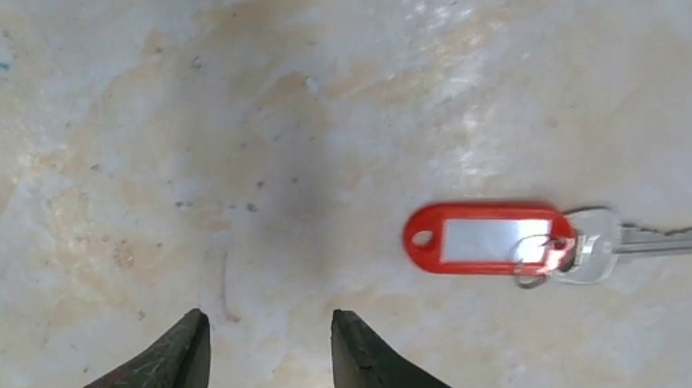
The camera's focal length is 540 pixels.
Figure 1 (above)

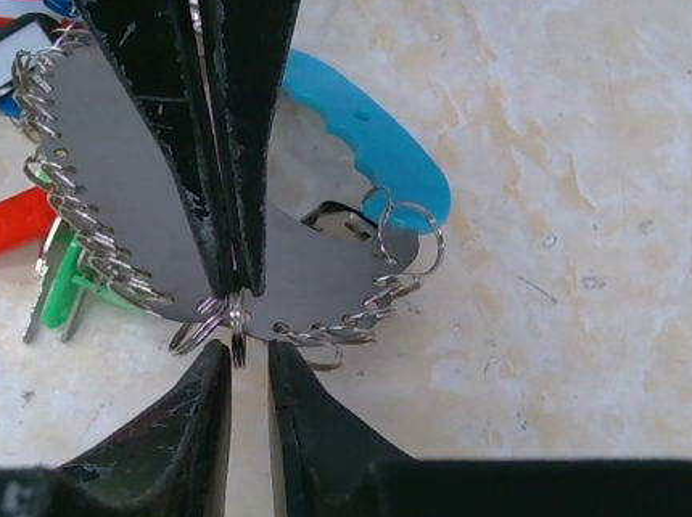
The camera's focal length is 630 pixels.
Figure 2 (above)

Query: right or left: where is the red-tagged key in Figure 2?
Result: left
